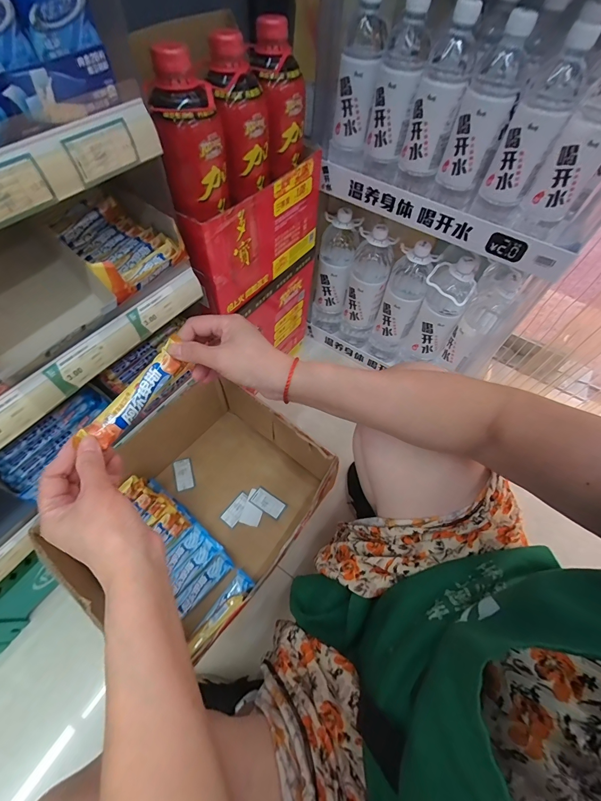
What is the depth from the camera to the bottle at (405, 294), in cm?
80.1
